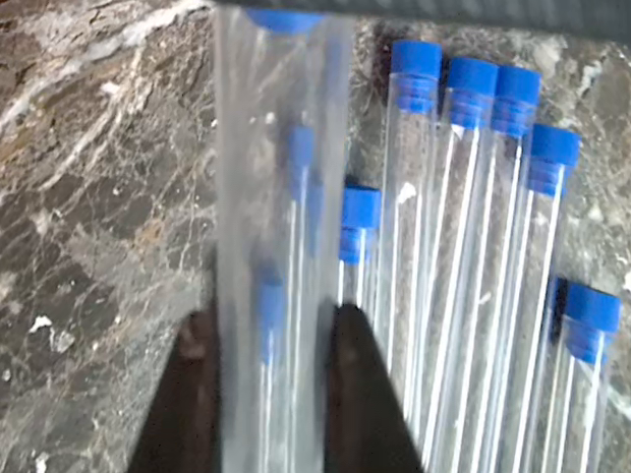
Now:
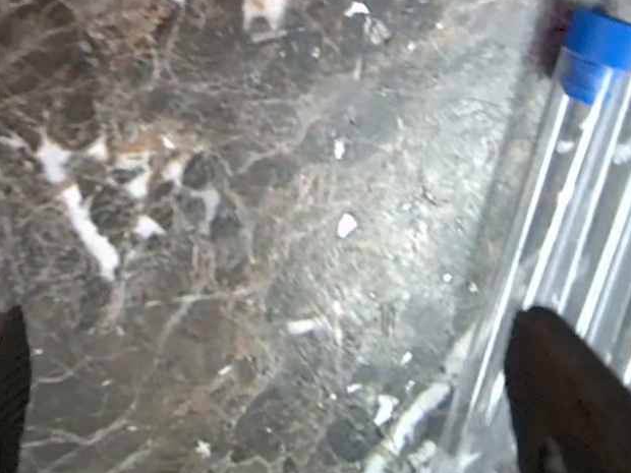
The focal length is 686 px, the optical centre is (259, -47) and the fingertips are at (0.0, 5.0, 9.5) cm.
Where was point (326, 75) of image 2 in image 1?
[19, 395]
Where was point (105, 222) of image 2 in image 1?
out of view
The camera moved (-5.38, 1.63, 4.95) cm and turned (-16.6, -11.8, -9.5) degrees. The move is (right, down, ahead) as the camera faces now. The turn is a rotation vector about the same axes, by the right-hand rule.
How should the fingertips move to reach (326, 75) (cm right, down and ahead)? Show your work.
In image 1: (19, 395)
Lens distortion: small
Corrected for the turn = (19, 395) rotated by (16.6, 11.8, 9.5) degrees = (145, 112)
Disparity in x = 145 − 326 = -181 px
Pixels from centre = 145 − 259 = -114 px
Depth = (focal length × move right − pixels from centre × move ahead) ÷ disparity = (686 × (-5.38) − (-114) × 4.95) ÷ (-181) = (-3690.68 − (-564.3)) ÷ (-181) = -3126.38 ÷ (-181) = 17.3 cm
Right of the camera ≈ 1.7 cm
Down from the camera ≈ 2.9 cm
Offset = (right, down, depth) − fingertips = (1.7, 2.9, 17.3) − (0.0, 5.0, 9.5) = (1.7, -2.1, 7.8) cm
If I closed now, would that point be between the fingertips? no
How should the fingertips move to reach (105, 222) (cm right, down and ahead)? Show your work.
In image 1: out of view, so can't triangulate
Depth ≈ 17.7 cm
Right of the camera ≈ -4.0 cm
Down from the camera ≈ 6.5 cm
Offset = (right, down, depth) − fingertips = (-4.0, 6.5, 17.7) − (0.0, 5.0, 9.5) = (-4.0, 1.5, 8.2) cm
If I closed now, would that point be between the fingertips? no
